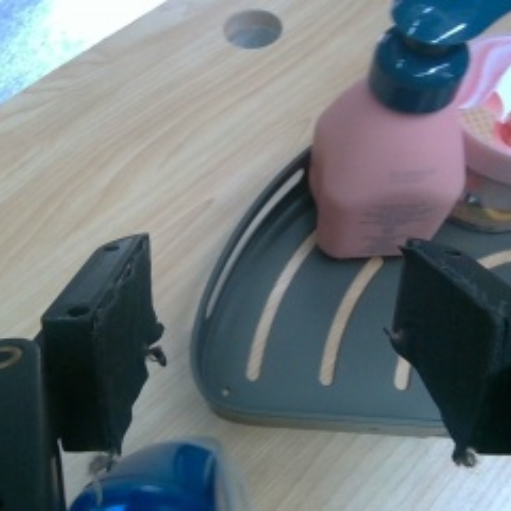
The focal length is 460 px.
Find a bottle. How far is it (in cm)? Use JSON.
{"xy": [386, 165], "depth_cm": 20.9}
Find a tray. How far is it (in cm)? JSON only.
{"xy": [299, 367], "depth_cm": 25.9}
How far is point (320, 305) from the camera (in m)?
0.274
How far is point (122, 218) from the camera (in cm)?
31.3
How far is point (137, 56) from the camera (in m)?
0.385
